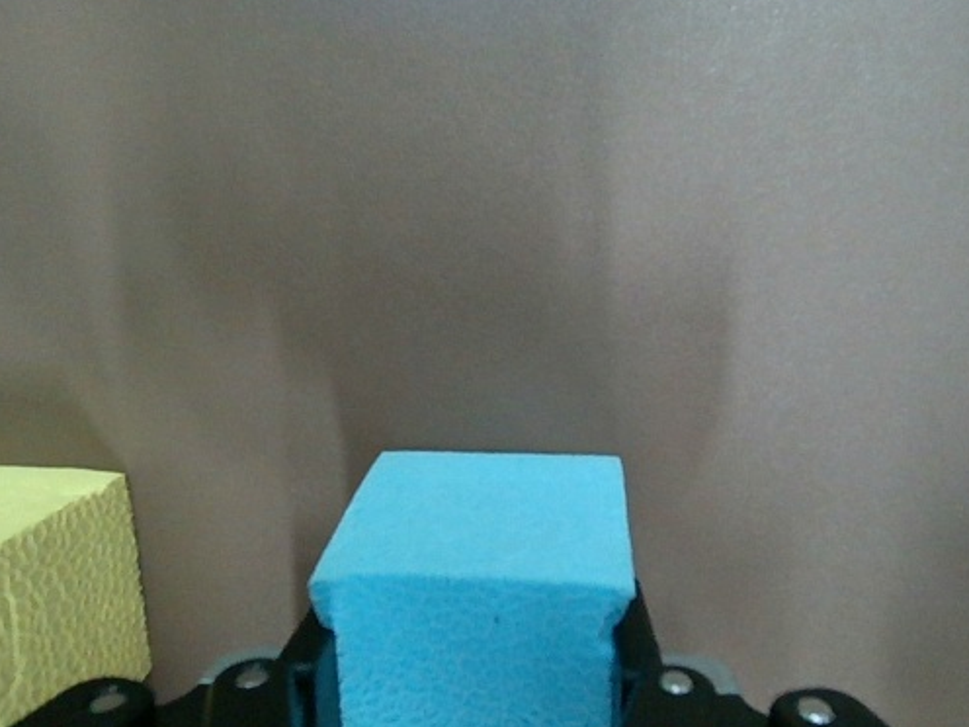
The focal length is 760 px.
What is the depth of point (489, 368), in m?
0.181
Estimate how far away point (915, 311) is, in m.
0.171
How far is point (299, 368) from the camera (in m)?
0.185
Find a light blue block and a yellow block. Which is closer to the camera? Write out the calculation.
Light blue block: pixel (471, 585), depth ≈ 13.4 cm
Yellow block: pixel (20, 555), depth ≈ 15.9 cm
Compare the depths: 13.4 < 15.9
Closer to the camera: light blue block
